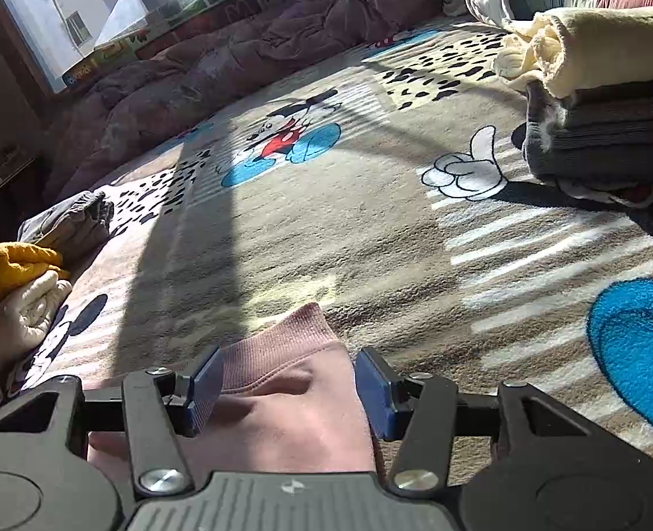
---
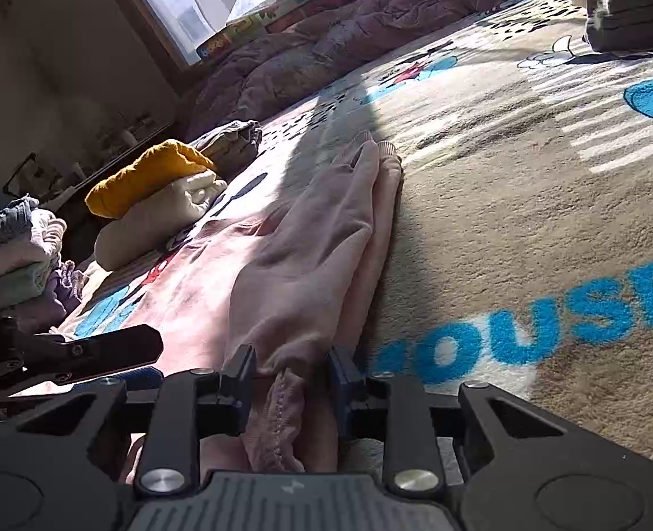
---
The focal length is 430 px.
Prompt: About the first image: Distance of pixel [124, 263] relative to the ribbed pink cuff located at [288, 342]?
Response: Around 343mm.

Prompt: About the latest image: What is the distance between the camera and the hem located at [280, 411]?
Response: Close to 127mm.

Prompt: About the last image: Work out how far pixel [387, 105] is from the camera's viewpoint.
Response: Looks like 555mm.

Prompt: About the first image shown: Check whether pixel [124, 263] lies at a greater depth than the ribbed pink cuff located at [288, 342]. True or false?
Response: True.

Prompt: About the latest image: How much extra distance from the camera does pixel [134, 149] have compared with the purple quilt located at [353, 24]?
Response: Around 415mm deeper.

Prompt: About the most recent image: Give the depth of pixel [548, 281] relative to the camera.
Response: I'd say 157mm.

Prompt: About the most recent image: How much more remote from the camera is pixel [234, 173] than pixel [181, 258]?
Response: Estimated 372mm.

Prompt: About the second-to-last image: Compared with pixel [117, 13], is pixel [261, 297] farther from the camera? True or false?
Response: False.

